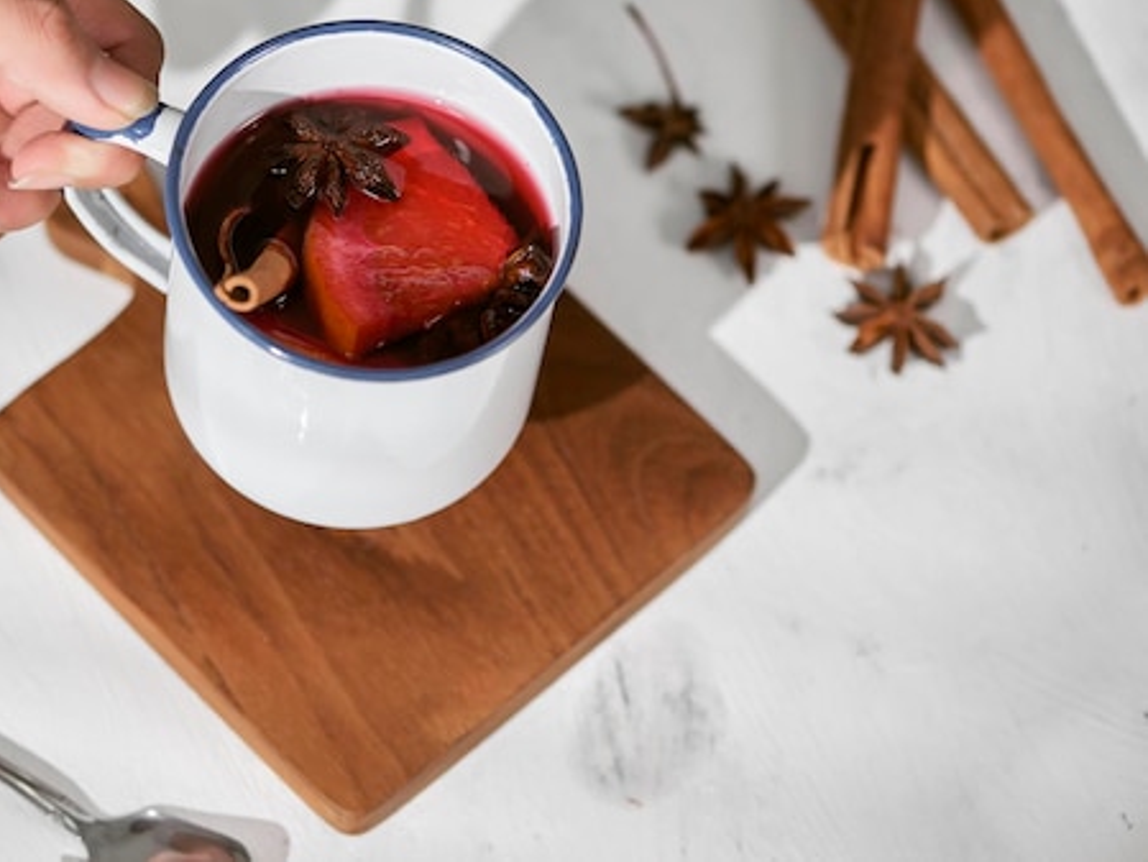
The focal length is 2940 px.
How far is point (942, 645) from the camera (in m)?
0.636
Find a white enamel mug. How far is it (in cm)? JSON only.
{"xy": [297, 395], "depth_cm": 54.7}
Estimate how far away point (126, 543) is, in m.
0.616
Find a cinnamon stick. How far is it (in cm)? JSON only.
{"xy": [878, 78], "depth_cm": 67.3}
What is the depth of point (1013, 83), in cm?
68.4
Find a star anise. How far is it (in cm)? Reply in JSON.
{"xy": [663, 113], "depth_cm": 67.9}
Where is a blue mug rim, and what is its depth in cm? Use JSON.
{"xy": [374, 372], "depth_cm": 53.7}
